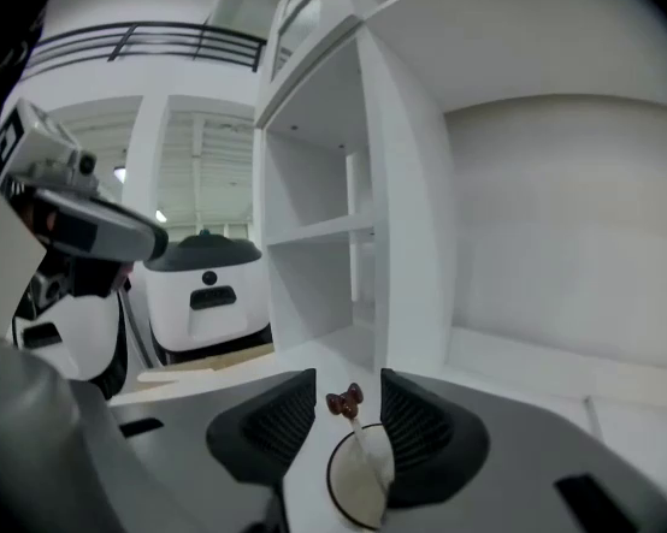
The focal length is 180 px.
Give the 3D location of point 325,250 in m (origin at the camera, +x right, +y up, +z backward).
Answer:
(-0.018, 0.036, -0.418)

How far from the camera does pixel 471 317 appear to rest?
0.277 metres

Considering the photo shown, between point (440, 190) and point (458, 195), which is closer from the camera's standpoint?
point (440, 190)

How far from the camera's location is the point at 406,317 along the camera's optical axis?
0.519 feet

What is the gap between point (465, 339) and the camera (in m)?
0.268

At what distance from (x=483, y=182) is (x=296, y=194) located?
0.357 metres

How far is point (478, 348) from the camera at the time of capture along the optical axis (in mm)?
247

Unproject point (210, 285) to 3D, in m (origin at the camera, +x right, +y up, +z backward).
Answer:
(-0.440, -0.063, -0.583)

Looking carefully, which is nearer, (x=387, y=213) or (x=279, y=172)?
(x=387, y=213)

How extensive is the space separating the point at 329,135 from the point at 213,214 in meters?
4.507

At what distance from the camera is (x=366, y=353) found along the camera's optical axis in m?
0.347

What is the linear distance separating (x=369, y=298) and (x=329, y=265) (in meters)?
0.148

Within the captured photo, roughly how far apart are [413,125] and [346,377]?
0.375 meters

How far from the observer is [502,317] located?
0.231 m

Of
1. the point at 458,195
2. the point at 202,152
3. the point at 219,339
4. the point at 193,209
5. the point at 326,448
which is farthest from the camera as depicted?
the point at 193,209

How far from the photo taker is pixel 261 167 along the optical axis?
1.066 ft

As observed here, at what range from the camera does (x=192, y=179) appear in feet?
7.982

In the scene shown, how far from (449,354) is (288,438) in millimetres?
344

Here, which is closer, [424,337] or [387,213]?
[387,213]

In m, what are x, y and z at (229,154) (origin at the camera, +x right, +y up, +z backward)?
(-1.447, 1.554, -2.154)

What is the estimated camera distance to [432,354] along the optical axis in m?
0.225

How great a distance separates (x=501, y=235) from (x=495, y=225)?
1.9 centimetres

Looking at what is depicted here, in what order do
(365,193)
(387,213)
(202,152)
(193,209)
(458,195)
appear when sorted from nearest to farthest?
(387,213) < (458,195) < (365,193) < (202,152) < (193,209)
